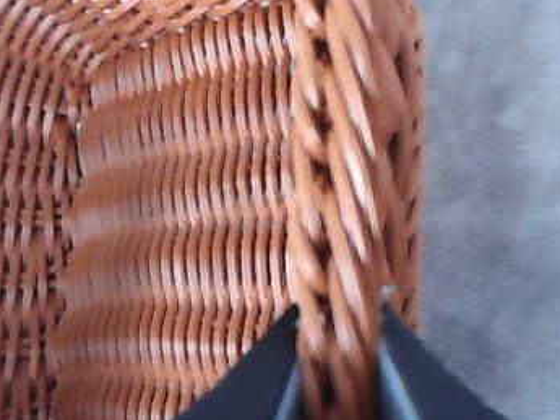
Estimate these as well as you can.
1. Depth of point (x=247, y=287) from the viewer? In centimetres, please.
20.4 cm
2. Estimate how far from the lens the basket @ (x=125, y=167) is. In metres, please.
0.256 m
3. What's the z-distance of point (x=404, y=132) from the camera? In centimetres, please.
14.0 cm
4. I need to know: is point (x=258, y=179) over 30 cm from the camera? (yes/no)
no
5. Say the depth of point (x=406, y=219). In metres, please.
0.139 m
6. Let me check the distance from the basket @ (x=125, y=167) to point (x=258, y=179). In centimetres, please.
6.6 cm
